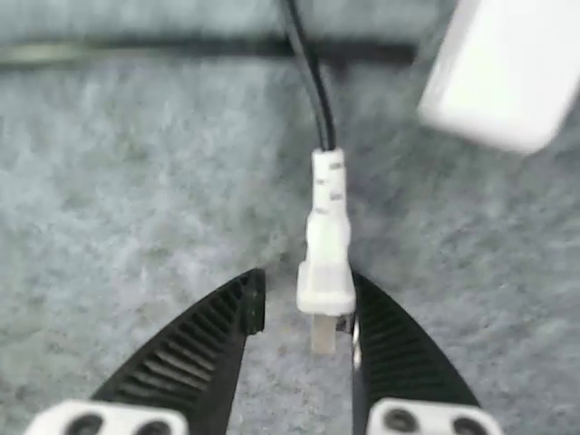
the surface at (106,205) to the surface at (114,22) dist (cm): 5
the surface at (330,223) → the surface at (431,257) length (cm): 4
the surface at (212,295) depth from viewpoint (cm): 11
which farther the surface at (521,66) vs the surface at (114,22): surface at (114,22)
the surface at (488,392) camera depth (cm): 13
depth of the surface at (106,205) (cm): 11
